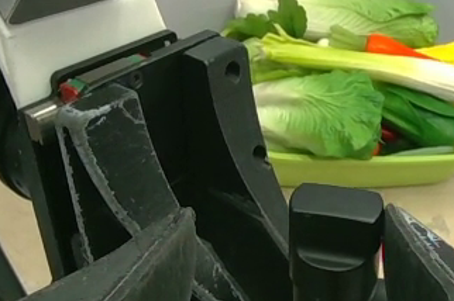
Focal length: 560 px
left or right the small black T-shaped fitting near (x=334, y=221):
right
